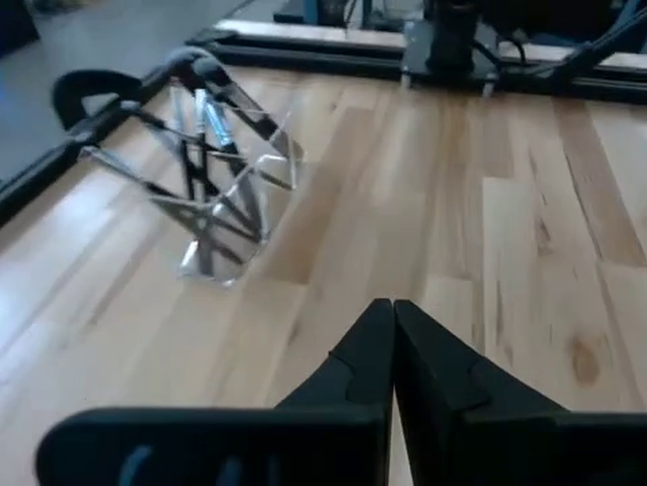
1. Could you tell me how far apart the spot at (80, 267) and the spot at (525, 166) really are? Give it in m.
0.422 m
2. How far away from the viewer does the spot at (204, 346) sit? Give it in m.
0.299 m
3. Depth of the spot at (161, 162) from the viewer? Give it in m.
0.468 m
4. Given 0.2 m, is the spot at (80, 267) nearer the camera than that?
no
5. Tell me the distance from the viewpoint to the spot at (422, 170). Give it in m.
0.442 m
6. Farther one, the spot at (93, 384) or the spot at (237, 103)?
the spot at (237, 103)
7. distance camera the spot at (525, 166)
Give it in m.
0.441 m
